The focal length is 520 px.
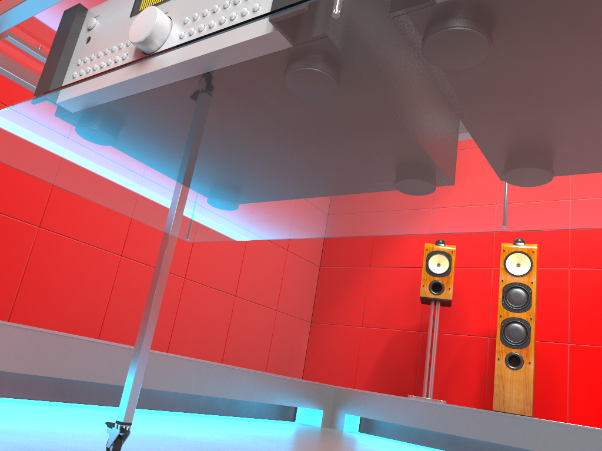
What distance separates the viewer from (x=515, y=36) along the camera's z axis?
15.2 inches

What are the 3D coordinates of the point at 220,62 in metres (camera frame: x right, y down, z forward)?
(-0.07, -0.15, 0.48)

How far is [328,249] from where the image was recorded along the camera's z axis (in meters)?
4.66

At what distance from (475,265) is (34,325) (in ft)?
9.54

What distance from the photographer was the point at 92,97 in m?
0.59

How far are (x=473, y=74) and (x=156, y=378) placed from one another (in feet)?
6.67

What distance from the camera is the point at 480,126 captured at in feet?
1.69

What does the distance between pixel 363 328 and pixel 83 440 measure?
10.3ft

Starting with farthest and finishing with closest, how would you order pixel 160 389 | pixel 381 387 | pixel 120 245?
pixel 381 387 > pixel 120 245 > pixel 160 389

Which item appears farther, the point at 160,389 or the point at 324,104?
the point at 160,389

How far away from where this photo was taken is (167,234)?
1217mm

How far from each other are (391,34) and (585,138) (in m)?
0.24

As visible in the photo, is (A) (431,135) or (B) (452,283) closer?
(A) (431,135)

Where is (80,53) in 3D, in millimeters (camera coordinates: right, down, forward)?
(-283, -222, 669)

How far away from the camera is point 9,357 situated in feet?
5.56

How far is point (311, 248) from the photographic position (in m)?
4.55

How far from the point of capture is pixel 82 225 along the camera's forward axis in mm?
2794

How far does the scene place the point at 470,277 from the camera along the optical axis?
12.6 ft

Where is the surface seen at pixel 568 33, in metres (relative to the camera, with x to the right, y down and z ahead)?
(0.19, -0.14, 0.38)

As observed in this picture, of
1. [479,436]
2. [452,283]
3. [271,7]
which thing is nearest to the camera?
[271,7]

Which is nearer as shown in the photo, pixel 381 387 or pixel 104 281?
pixel 104 281

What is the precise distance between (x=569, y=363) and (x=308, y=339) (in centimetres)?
201

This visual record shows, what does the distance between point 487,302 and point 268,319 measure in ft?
5.33
